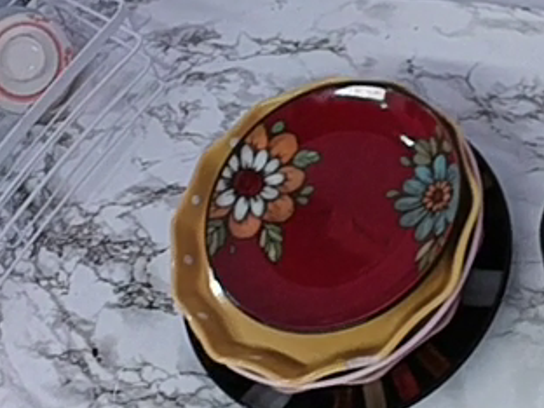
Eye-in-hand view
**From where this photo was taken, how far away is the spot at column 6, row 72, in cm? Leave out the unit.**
56.3

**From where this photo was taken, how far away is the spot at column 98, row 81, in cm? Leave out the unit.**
63.7

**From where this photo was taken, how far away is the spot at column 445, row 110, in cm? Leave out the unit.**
42.0

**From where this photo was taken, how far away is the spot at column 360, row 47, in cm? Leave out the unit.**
48.7

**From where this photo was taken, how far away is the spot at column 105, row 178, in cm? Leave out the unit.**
54.9

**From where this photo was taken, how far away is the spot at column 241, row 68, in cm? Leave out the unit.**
54.0

